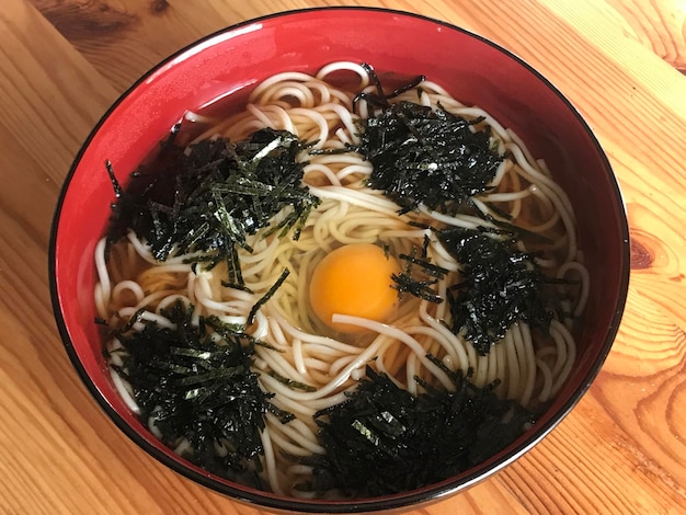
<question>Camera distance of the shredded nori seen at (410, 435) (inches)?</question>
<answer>13.9 inches</answer>
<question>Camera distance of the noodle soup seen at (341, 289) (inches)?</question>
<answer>15.0 inches</answer>
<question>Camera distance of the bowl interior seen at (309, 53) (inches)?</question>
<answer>16.4 inches</answer>
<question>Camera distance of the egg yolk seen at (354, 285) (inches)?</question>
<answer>14.9 inches</answer>
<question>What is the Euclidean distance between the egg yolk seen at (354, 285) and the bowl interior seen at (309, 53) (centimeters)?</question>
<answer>10.0 centimeters</answer>
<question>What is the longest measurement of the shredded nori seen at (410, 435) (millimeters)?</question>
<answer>78 millimeters</answer>
